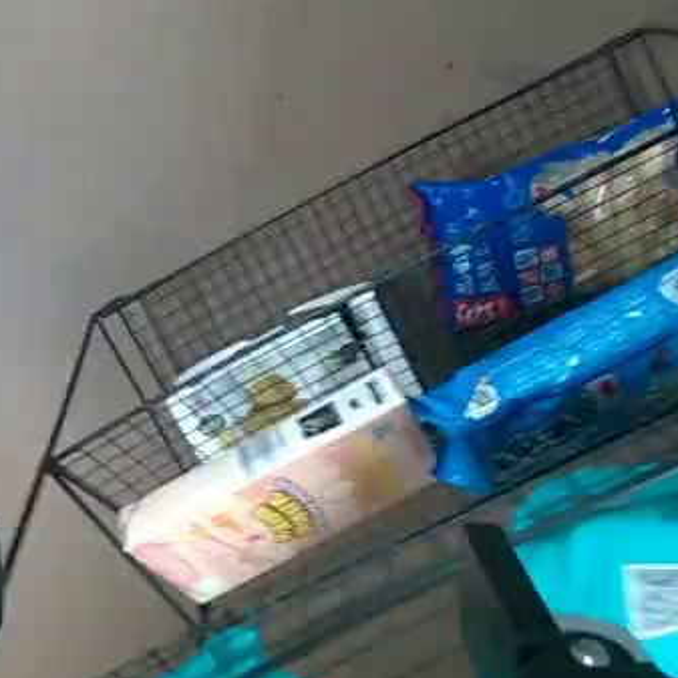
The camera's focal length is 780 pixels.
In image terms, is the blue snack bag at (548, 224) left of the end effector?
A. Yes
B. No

B.

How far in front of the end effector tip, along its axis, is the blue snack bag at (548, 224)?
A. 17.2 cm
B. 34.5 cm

B.

